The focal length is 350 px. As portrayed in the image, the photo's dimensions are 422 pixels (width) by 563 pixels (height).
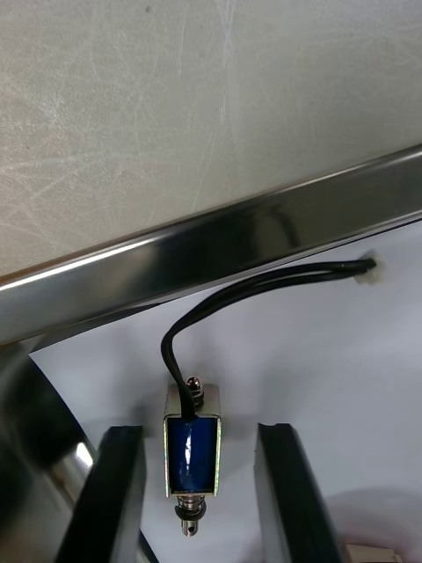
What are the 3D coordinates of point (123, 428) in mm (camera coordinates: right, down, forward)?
(-23, 45, 100)

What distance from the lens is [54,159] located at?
8.2cm

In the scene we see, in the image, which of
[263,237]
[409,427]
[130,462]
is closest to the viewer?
[263,237]

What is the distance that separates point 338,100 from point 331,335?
2.43 inches

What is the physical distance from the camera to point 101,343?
0.095 metres

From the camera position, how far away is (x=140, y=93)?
0.257 feet

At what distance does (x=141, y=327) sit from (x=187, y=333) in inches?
0.51

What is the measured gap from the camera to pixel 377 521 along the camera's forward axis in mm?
126

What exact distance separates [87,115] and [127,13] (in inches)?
0.90

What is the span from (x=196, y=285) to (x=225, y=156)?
38 millimetres

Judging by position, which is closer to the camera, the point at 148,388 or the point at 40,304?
the point at 40,304

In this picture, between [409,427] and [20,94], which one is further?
[409,427]

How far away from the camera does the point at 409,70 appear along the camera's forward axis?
0.080m

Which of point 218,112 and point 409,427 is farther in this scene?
point 409,427

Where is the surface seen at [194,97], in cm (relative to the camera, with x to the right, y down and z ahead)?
(-0.2, -4.1, 7.9)

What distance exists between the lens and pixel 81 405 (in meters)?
0.102

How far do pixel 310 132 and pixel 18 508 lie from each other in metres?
0.123

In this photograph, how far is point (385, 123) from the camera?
8.3 cm

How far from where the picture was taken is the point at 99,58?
0.076 meters

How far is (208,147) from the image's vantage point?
0.272 ft

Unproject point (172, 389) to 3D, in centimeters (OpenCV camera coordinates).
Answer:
(-0.9, 3.4, 10.1)

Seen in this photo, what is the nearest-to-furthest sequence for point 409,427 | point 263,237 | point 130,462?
1. point 263,237
2. point 130,462
3. point 409,427

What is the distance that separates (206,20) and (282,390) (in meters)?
0.098
